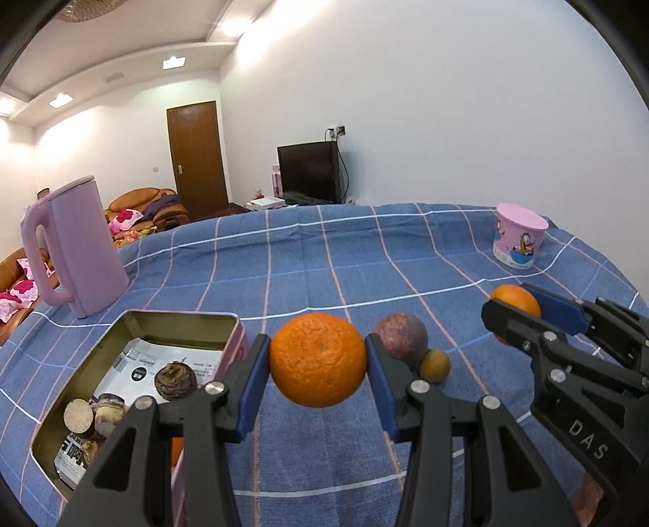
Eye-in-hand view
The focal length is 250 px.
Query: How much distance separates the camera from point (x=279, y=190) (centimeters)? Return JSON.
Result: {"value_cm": 227.9}
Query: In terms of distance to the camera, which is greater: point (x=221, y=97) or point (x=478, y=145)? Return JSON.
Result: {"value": "point (x=221, y=97)"}
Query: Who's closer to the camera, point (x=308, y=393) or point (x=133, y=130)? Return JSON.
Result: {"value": "point (x=308, y=393)"}
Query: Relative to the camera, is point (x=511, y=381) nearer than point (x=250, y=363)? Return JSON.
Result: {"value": false}
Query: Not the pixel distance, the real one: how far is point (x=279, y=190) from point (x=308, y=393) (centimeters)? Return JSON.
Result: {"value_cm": 238.7}
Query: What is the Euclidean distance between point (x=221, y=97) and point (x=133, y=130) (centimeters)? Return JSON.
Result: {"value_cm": 159.3}
